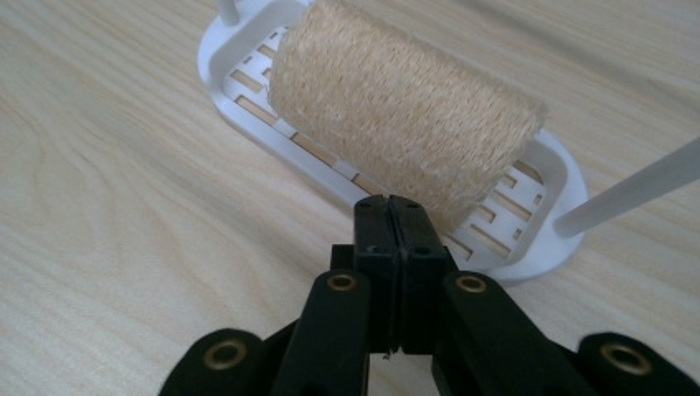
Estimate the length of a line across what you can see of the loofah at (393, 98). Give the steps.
Real span ≈ 7.8 cm
Edges: (290, 28), (503, 173)
Span in the image = √((503 - 290)² + (173 - 28)²) = 258 px
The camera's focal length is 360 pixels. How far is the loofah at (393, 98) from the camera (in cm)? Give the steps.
Depth = focal length × real span / span in the image = 360 × 7.8 / 258 = 10.9 cm
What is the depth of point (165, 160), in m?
0.148
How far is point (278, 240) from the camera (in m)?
0.137
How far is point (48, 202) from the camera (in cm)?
14.1
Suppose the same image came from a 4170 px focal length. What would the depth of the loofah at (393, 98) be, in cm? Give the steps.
Depth = focal length × real span / span in the image = 4170 × 7.8 / 258 = 126.1 cm
